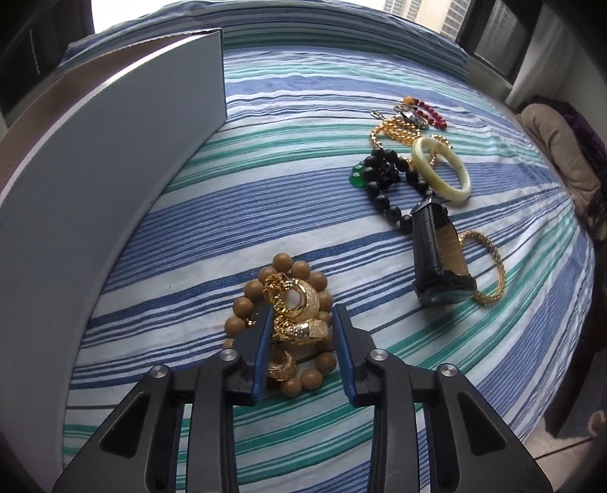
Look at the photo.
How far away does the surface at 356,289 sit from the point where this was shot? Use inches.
5.9 in
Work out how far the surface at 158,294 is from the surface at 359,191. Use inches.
6.8 in
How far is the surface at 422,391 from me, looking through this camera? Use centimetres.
6.5 cm
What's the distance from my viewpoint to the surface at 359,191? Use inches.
7.5 in
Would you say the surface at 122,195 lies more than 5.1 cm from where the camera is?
Yes
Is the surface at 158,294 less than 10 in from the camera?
Yes
